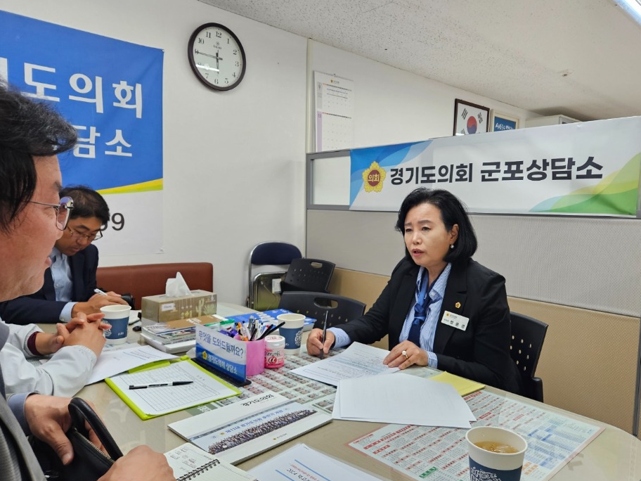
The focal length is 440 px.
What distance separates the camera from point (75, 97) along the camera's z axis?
2689mm

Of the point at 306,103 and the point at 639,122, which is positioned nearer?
the point at 639,122

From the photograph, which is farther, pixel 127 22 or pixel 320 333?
pixel 127 22

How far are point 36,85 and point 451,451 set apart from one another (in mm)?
2797

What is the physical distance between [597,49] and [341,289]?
3.03 meters

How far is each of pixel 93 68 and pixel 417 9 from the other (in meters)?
2.20

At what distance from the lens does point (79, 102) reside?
2.71 meters

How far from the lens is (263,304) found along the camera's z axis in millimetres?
3641

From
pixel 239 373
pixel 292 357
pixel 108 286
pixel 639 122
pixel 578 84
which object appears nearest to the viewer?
pixel 239 373

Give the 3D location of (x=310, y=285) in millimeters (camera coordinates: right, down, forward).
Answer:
(-77, 347, 3426)

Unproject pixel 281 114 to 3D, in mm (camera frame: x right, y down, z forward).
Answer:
(-319, -1031, 3681)

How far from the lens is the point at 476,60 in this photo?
4.17 metres

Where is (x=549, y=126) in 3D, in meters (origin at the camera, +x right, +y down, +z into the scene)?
(1.18, -0.58, 2.25)

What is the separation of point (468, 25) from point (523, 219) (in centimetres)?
187

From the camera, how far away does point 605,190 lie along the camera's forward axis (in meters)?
2.06

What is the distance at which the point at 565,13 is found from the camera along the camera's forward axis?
3.14 metres

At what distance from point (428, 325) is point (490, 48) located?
3125mm

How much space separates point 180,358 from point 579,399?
1.90 m

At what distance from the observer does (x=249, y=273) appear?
3574mm

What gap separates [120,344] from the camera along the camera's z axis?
1574 millimetres

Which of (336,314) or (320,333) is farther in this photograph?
(336,314)

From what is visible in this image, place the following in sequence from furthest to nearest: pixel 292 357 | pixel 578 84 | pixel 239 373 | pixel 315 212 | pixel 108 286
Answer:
pixel 578 84, pixel 315 212, pixel 108 286, pixel 292 357, pixel 239 373

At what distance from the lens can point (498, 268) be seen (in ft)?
8.09
